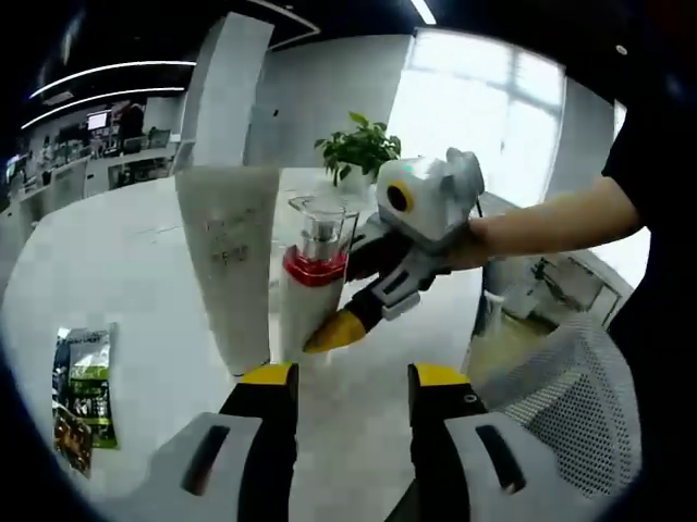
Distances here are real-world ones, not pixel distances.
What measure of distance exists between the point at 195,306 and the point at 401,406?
0.271 m

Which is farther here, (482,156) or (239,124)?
(239,124)

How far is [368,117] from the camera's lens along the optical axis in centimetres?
230.4

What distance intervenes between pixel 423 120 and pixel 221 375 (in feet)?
8.532

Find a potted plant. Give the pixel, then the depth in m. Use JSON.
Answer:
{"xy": [361, 147], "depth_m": 0.838}

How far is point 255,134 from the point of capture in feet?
10.448

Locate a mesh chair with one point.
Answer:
(565, 390)

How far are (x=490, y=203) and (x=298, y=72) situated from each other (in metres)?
3.154

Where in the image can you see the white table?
[131, 283]

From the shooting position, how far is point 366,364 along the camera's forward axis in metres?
0.239

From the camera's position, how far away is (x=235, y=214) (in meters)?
0.106

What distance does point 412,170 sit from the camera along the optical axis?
0.158 meters

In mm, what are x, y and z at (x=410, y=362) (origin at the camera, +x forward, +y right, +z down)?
(254, 68, 123)

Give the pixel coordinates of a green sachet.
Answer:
(86, 397)

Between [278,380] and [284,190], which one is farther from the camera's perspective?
[284,190]

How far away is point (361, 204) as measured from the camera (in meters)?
0.842

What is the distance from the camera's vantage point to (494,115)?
1633 mm

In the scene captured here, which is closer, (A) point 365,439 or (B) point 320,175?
(A) point 365,439

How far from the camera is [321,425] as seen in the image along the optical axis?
0.165 m

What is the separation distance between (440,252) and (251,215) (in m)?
0.151

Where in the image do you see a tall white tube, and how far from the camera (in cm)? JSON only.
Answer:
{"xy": [230, 261], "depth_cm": 11.3}

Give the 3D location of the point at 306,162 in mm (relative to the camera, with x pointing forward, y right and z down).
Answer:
(2893, -640, -1336)
